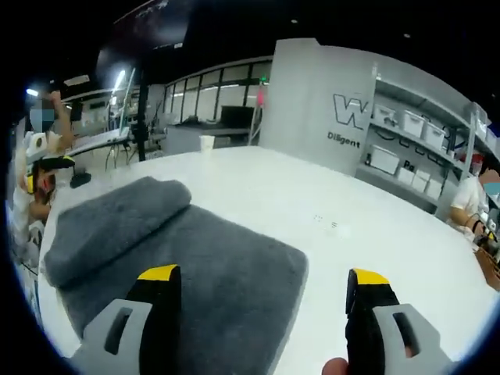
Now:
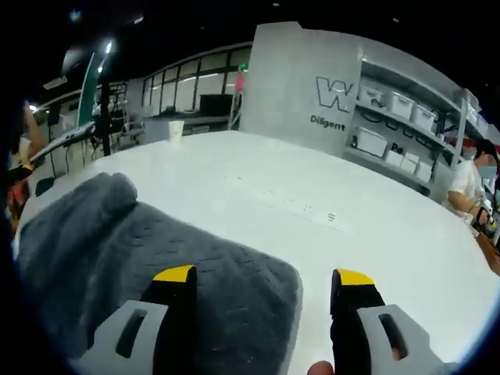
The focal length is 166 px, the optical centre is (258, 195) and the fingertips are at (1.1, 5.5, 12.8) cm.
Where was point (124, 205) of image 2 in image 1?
[182, 206]
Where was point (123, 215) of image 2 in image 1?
[179, 214]
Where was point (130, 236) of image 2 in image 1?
[190, 229]
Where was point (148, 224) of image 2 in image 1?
[204, 222]
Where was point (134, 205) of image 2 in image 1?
[188, 207]
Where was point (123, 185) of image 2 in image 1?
[181, 191]
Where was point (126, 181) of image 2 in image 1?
[184, 189]
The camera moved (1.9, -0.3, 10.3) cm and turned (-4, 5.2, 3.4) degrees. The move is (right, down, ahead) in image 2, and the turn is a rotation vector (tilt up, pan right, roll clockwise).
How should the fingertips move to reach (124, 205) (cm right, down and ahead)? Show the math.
Same point in image 1: (182, 206)
Lens distortion: too large to triangulate
Estimated depth ≈ 18.1 cm
Right of the camera ≈ -19.5 cm
Down from the camera ≈ 1.4 cm
From the fingertips = (right, down, depth) - fingertips = (-19.5, 1.4, 18.1) - (1.1, 5.5, 12.8) = (-20.6, -4.1, 5.3) cm
Would the fingertips close on that exact spot? no
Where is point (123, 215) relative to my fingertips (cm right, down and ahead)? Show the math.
Same point in image 1: (179, 214)
Lens distortion: too large to triangulate
Estimated depth ≈ 18.0 cm
Right of the camera ≈ -19.9 cm
Down from the camera ≈ 2.9 cm
From the fingertips = (right, down, depth) - fingertips = (-19.9, 2.9, 18.0) - (1.1, 5.5, 12.8) = (-21.0, -2.6, 5.2) cm
Would the fingertips close on that exact spot? no
